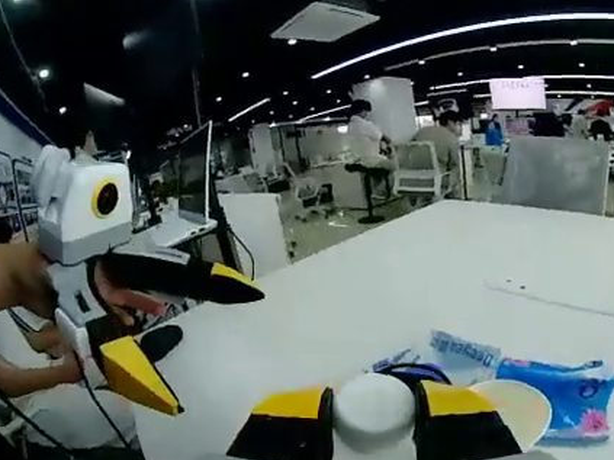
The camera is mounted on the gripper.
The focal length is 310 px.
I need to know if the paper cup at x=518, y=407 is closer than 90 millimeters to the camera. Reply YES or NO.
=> NO.
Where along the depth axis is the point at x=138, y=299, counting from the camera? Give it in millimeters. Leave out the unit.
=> 243
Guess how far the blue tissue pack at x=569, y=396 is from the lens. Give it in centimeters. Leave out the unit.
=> 18.8
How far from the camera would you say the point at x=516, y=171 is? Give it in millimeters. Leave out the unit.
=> 977
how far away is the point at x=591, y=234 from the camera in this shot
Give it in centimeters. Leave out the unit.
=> 56.7
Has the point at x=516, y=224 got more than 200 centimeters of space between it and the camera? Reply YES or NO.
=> NO.
